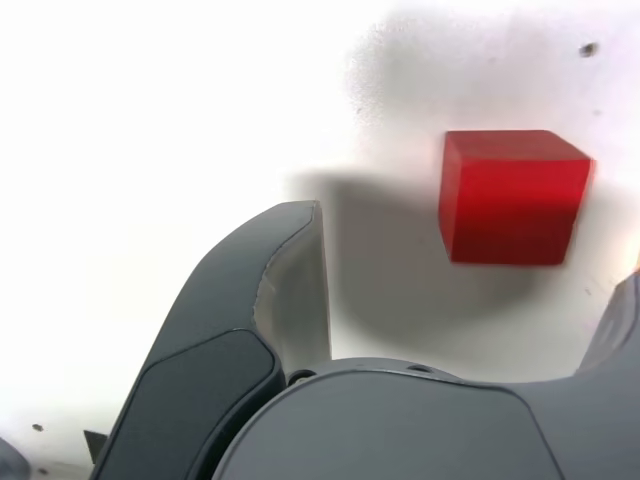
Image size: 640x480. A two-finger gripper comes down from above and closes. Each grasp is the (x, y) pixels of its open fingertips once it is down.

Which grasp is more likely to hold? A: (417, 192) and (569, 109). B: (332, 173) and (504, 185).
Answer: A

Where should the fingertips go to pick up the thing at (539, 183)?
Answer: [[470, 274], [526, 68]]

